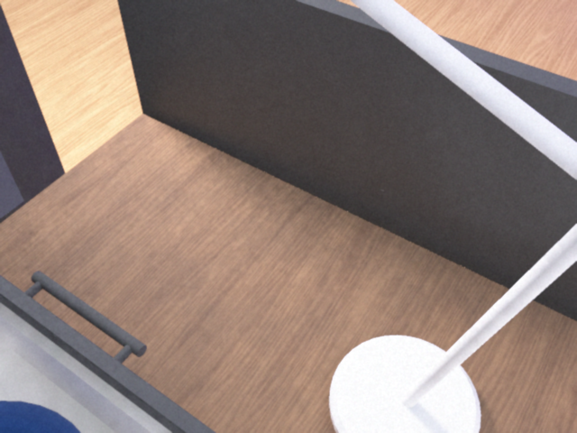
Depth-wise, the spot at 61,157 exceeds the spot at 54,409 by 134.8cm.
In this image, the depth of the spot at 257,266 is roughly 61.2cm.
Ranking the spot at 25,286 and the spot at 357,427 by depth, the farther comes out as the spot at 25,286.
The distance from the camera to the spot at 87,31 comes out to 230.9cm.
